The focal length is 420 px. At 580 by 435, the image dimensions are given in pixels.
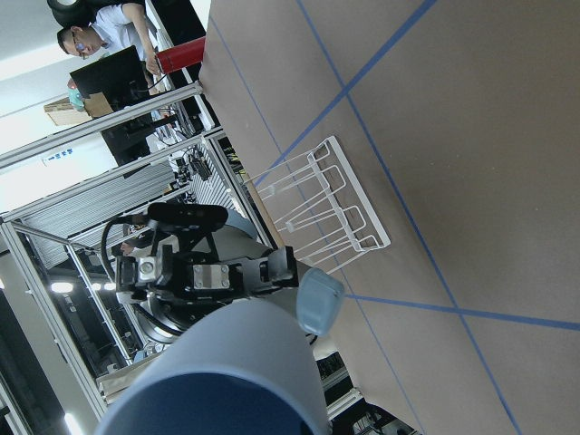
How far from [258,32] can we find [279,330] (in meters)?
0.81

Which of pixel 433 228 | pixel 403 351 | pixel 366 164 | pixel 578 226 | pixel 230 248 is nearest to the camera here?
pixel 578 226

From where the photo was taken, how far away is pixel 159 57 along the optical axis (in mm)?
1226

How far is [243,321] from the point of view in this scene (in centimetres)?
15.5

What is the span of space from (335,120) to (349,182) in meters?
0.13

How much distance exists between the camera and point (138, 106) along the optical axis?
133.1cm

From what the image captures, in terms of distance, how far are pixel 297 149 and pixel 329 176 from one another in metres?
0.12

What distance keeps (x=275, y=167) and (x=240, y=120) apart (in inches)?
7.99

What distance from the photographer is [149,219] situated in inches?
16.36

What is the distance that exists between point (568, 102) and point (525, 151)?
71 millimetres

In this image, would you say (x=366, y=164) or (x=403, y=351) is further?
(x=403, y=351)

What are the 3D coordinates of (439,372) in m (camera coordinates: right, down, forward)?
(0.298, 0.312, 0.830)

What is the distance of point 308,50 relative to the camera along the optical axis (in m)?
0.71

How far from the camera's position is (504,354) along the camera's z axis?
61.8 cm

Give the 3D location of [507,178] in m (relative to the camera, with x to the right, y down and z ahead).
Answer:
(0.242, -0.042, 0.466)

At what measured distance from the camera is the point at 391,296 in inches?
34.18

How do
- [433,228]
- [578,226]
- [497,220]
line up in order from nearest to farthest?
[578,226], [497,220], [433,228]

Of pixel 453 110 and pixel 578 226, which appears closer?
pixel 578 226

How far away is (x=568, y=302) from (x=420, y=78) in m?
0.31

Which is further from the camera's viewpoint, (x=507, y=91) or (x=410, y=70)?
(x=410, y=70)

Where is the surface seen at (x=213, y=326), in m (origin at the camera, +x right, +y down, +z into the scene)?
(-0.028, 0.040, 0.152)

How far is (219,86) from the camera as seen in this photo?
1.24m

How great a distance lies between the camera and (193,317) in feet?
1.31
